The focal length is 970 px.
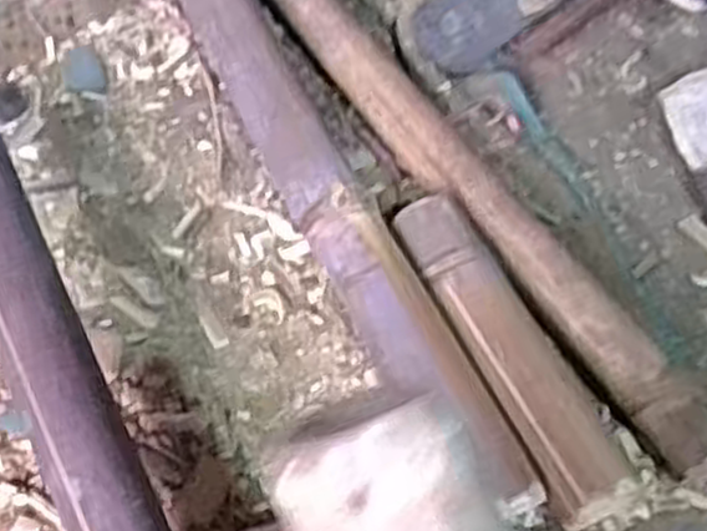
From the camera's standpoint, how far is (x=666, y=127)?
91.9 cm

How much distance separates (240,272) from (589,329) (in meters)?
0.25

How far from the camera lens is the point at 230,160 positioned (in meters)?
0.82

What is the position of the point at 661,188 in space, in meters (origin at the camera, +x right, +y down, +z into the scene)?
(0.245, -0.060, 0.907)

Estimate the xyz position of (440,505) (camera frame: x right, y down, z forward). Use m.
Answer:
(0.025, 0.073, 0.302)

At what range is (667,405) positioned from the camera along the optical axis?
0.72 meters

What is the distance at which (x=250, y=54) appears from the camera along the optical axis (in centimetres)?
81.3

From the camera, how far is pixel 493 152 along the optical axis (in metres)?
0.85

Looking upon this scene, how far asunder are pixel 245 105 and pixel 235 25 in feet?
0.23

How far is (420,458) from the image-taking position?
0.30 metres

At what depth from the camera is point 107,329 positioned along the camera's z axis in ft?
2.33

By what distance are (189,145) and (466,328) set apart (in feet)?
0.90

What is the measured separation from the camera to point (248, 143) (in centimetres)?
82.6

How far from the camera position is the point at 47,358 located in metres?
0.57

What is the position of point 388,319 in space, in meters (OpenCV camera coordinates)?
(0.021, 0.039, 0.711)

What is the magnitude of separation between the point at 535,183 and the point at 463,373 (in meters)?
0.22
